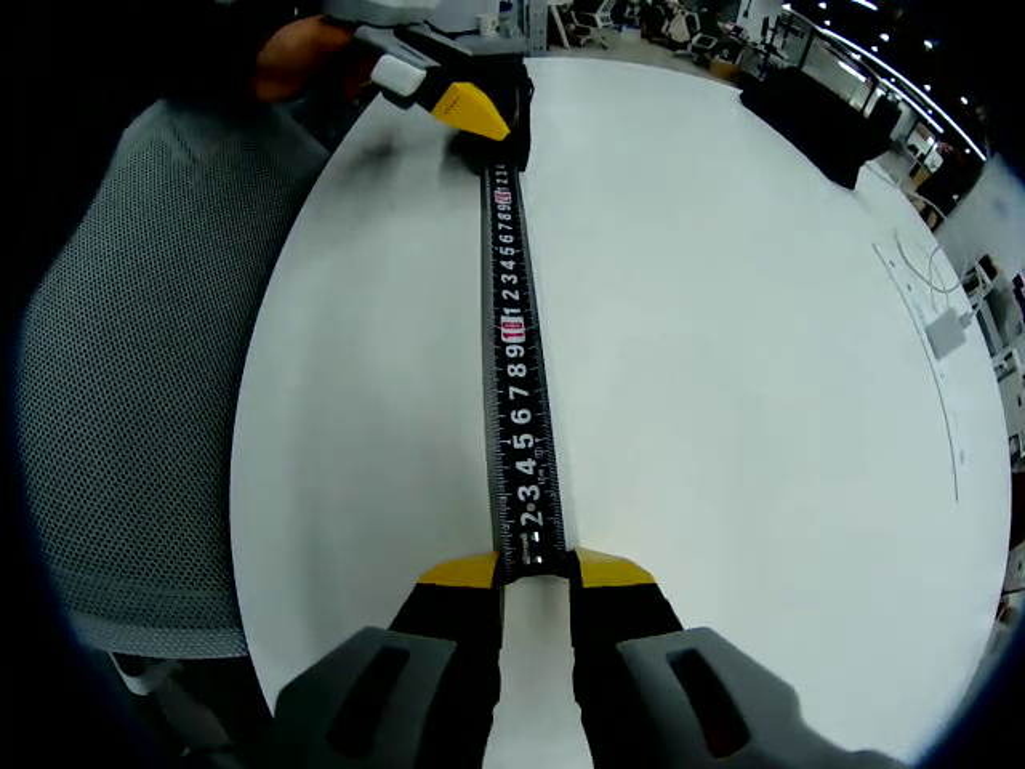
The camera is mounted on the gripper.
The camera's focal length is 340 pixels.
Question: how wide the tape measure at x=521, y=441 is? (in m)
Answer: 0.024 metres

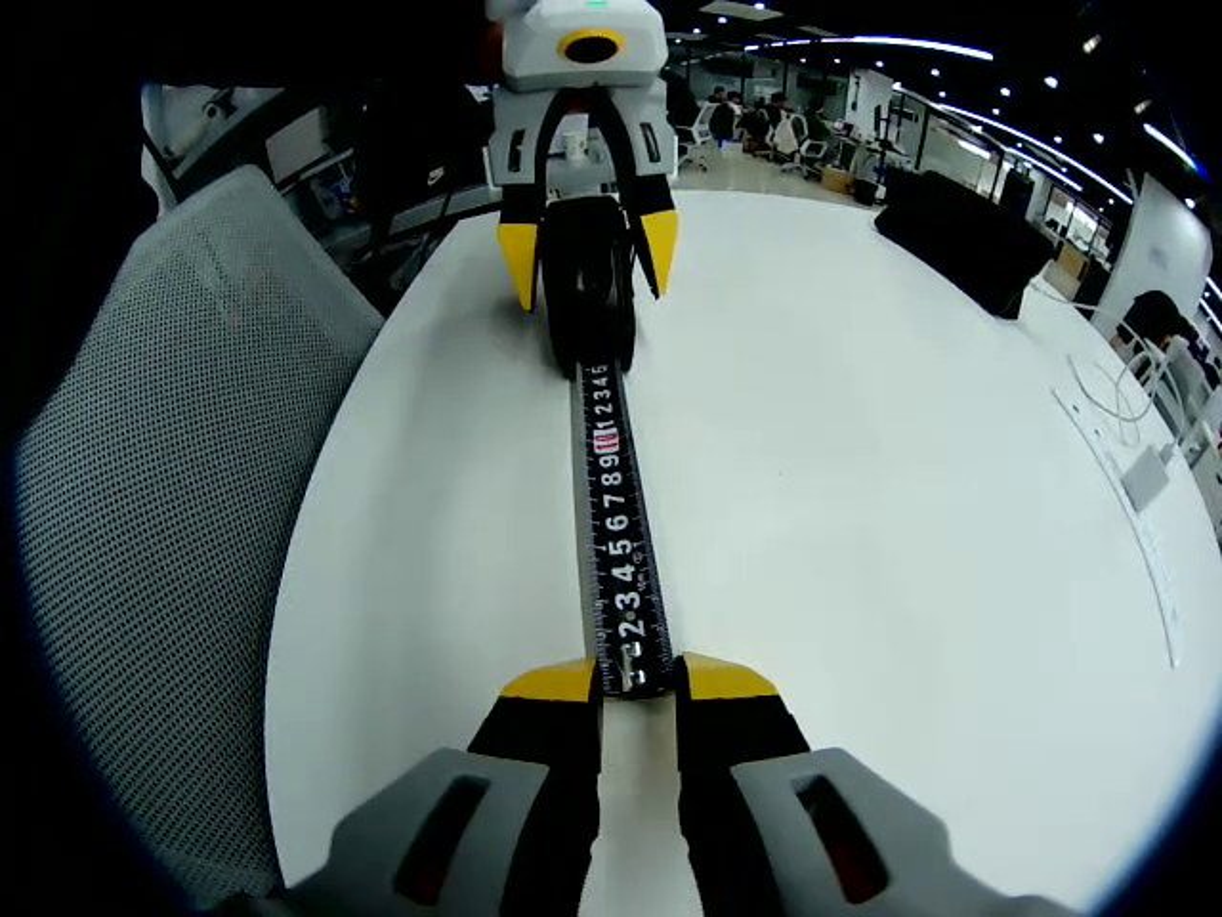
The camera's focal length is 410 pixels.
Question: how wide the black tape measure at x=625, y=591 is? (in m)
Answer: 0.023 metres

